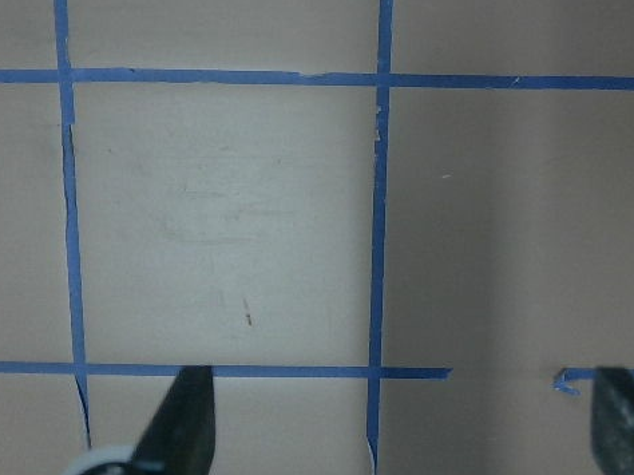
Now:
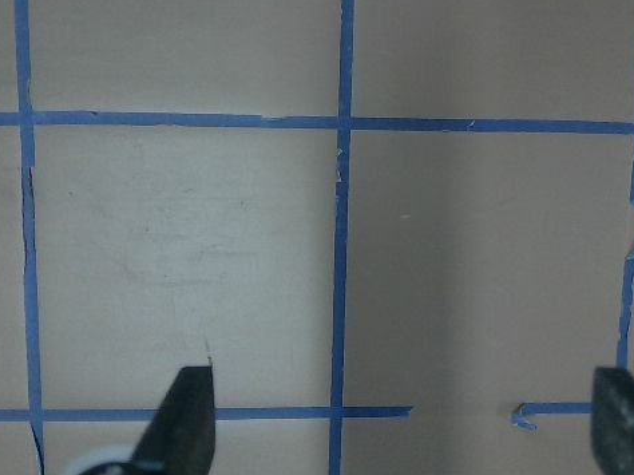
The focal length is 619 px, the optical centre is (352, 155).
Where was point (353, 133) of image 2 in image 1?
[393, 90]
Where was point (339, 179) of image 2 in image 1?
[377, 138]
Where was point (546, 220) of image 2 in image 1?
[593, 181]
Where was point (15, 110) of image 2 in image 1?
[54, 67]
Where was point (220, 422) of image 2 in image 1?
[258, 379]
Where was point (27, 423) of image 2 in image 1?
[71, 376]
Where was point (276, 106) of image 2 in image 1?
[314, 62]
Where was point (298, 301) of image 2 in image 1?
[337, 261]
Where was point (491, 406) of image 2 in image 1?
[532, 370]
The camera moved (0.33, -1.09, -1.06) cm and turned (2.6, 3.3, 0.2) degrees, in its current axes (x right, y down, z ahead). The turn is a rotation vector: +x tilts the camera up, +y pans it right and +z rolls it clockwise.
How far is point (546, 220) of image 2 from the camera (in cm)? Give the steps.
Match in image 1: (593, 181)
Lens distortion: small
Without the rotation = (593, 181) rotated by (-2.6, -3.3, -0.2) degrees = (554, 208)
Disparity in y = 208 - 220 = -12 px
Pixels from centre = 208 - 155 = 53 px
Depth = (focal length * move down - pixels from centre * move ahead) / disparity = (619 * (-1.09) - 53 * (-1.06)) / (-12) = (-674.71 - (-56.18)) / (-12) = -618.53 / (-12) = 51.5 cm
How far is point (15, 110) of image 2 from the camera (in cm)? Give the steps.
Match in image 1: (54, 67)
Lens distortion: small
Without the rotation = (54, 67) rotated by (-2.6, -3.3, -0.2) degrees = (10, 94)
Disparity in y = 94 - 110 = -16 px
Pixels from centre = 94 - 155 = -61 px
Depth = (focal length * move down - pixels from centre * move ahead) / disparity = (619 * (-1.09) - (-61) * (-1.06)) / (-16) = (-674.71 - 64.66) / (-16) = -739.37 / (-16) = 46.2 cm
